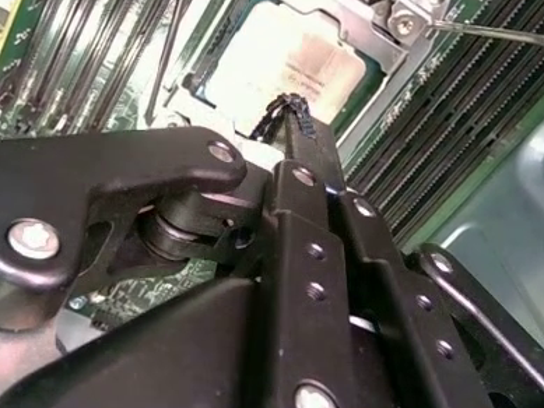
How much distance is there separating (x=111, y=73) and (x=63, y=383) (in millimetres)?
142

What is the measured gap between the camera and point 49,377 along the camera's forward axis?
6.3 cm

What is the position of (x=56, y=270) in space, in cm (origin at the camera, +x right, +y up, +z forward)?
(-2.8, -0.9, 7.1)

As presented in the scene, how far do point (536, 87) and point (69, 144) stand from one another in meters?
0.17

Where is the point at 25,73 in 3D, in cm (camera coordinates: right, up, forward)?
(-8.3, 4.4, 18.1)

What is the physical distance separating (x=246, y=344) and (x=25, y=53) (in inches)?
5.58

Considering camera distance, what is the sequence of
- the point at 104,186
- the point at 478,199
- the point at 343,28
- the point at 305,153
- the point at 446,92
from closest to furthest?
the point at 104,186
the point at 305,153
the point at 343,28
the point at 446,92
the point at 478,199

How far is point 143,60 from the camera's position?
0.18 metres

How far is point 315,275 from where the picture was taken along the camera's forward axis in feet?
0.30

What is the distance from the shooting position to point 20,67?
179mm

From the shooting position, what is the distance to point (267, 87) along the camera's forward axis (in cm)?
18.5

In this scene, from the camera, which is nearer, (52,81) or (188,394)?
(188,394)

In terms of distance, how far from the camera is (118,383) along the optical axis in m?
0.07

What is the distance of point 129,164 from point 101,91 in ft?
0.33

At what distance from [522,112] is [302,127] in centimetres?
9.1

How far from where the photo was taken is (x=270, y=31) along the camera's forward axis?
17.5cm

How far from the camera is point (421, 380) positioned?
0.08 metres

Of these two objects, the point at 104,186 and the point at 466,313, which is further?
the point at 466,313

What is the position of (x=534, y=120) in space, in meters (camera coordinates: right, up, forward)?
(0.097, 0.031, 0.205)

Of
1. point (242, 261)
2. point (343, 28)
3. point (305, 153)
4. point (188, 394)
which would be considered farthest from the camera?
point (343, 28)

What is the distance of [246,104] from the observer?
188mm

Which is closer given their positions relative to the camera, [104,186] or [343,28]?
[104,186]

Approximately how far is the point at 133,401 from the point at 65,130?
15.0 centimetres
